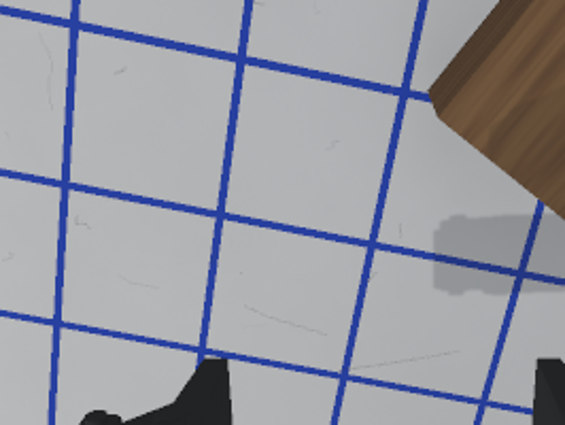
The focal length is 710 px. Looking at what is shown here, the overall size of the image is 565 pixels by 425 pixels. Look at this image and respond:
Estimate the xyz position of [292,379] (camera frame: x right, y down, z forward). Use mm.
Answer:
(4, 65, 279)

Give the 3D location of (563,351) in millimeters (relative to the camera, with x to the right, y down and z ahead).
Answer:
(108, 53, 260)

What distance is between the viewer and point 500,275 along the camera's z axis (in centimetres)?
25.4

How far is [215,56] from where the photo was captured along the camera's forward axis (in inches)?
9.68

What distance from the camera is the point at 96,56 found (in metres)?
0.252

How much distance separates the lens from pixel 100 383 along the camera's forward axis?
0.954 ft

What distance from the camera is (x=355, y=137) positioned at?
247 mm

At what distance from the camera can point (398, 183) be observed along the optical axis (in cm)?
25.0

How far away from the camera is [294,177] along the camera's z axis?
25.5 cm

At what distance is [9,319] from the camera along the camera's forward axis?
287 mm

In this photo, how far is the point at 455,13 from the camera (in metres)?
0.230
